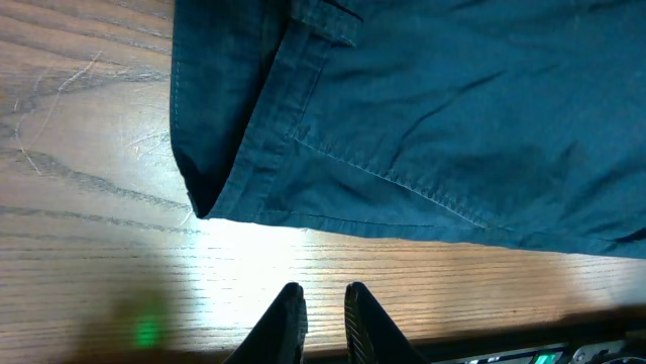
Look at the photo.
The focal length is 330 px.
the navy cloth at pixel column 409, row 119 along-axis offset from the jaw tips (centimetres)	11.3
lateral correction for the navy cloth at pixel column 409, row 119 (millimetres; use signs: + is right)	48
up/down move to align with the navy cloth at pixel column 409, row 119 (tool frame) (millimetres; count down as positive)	-22
